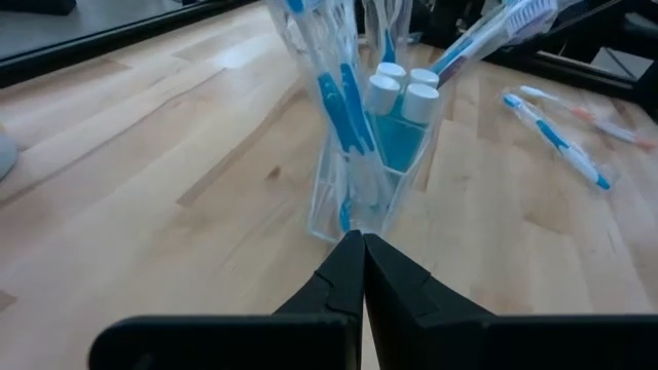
[request] What's the actual width across the cap near 422,96? Reply in plain English.
[reply] 0.022 m
[request] What depth would a depth sensor at the camera report for the blue-bristled toothbrush near 519,19? Reply in plain English.
[reply] About 0.238 m from the camera.
